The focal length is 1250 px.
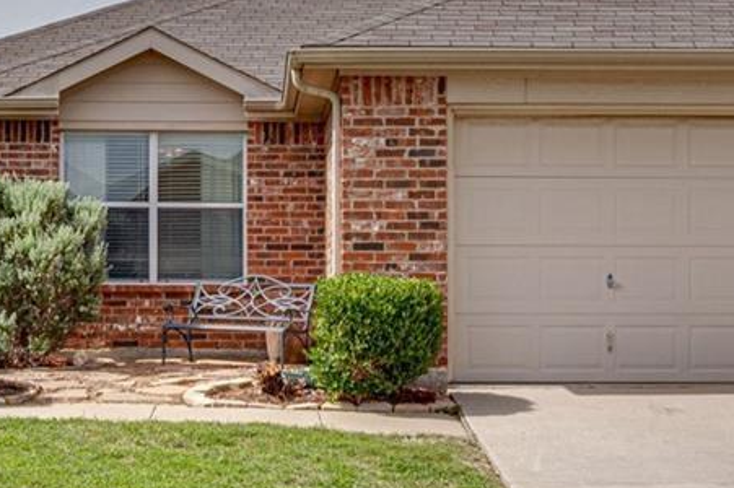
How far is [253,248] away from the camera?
1383 centimetres

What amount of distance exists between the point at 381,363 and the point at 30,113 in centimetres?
600

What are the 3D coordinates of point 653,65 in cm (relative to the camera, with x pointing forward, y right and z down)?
(1067, 248, -155)

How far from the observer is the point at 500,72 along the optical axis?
1091 centimetres

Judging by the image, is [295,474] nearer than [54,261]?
Yes

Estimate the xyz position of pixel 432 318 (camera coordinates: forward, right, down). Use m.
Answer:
(9.88, 0.52, 0.59)

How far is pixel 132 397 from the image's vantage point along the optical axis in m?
10.3

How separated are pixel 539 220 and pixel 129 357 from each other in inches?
200

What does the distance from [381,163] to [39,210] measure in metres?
3.57

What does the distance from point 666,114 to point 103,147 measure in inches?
245

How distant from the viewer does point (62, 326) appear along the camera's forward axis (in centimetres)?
1247

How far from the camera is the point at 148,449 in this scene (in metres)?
7.84

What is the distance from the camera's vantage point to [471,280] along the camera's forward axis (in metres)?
11.1

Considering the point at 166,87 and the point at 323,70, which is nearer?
the point at 323,70

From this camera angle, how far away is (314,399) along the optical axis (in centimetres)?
1000

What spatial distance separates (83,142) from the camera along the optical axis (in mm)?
13907

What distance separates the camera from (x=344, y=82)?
11.0 meters

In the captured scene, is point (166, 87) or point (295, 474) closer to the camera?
point (295, 474)

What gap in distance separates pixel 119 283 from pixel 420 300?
5160 mm

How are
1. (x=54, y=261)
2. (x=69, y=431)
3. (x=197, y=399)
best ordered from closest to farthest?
1. (x=69, y=431)
2. (x=197, y=399)
3. (x=54, y=261)

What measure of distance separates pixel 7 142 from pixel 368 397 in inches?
240

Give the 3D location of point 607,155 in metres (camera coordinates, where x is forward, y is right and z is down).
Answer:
(11.10, 2.17, -0.80)

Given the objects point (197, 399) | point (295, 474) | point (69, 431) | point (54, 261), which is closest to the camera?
point (295, 474)
